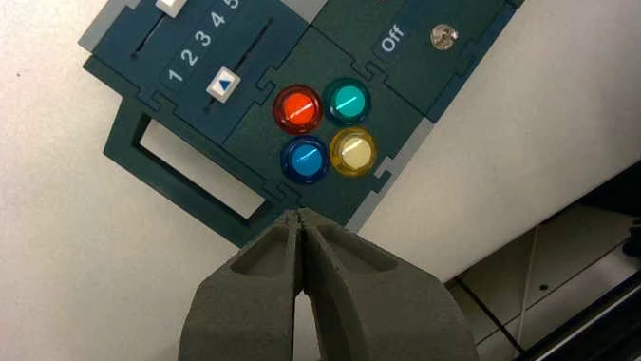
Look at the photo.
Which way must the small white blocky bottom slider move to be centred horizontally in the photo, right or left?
Right.
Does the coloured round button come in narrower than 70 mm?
Yes.
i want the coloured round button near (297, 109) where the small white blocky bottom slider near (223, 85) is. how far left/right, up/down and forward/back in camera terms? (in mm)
47 mm to the left, then 15 mm up, then 2 mm back.
